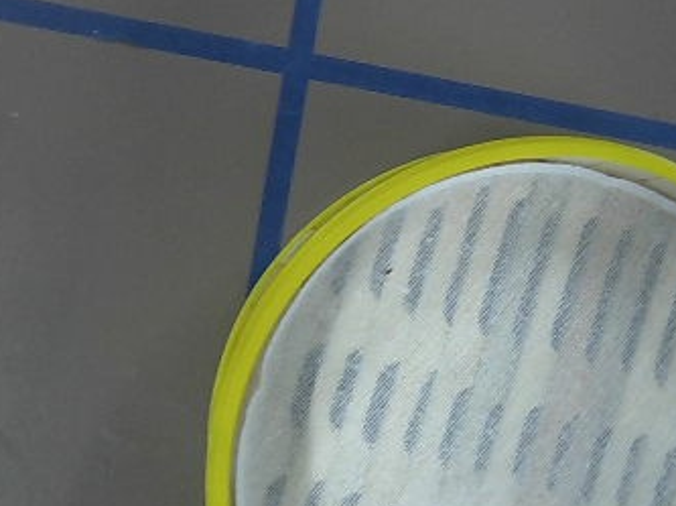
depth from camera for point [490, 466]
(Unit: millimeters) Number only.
343
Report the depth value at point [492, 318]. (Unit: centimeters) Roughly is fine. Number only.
34
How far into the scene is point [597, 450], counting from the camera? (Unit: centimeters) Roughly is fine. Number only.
35
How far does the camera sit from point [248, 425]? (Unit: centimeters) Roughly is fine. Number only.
34
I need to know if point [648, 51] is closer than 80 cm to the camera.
Yes
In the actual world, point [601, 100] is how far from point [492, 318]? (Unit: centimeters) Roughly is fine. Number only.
10
